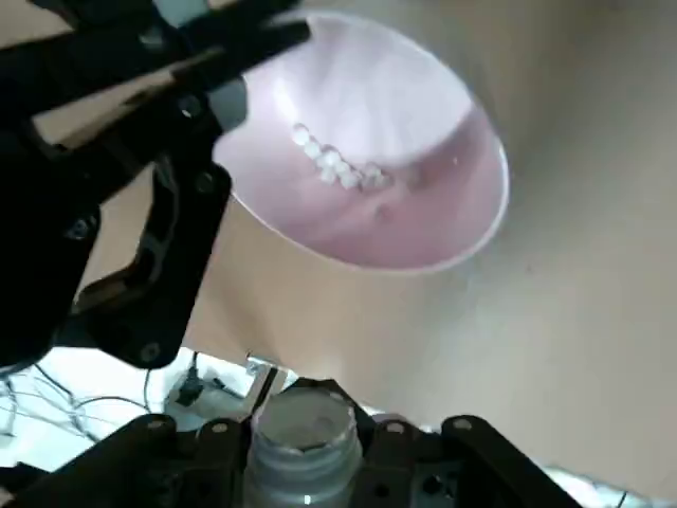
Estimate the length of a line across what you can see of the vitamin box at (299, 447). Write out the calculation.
Real span ≈ 2.7 cm
Endpoints: (250, 447), (361, 447)
Span in the image = 361 - 250 = 111 px
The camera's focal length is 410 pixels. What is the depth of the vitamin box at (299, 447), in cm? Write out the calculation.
Depth = focal length × real span / span in the image = 410 × 2.7 / 111 = 10.0 cm
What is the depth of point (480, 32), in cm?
29.7
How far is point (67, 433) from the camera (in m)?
0.881
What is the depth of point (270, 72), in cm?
19.2
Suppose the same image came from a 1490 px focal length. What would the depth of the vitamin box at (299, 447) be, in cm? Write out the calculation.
Depth = focal length × real span / span in the image = 1490 × 2.7 / 111 = 36.2 cm
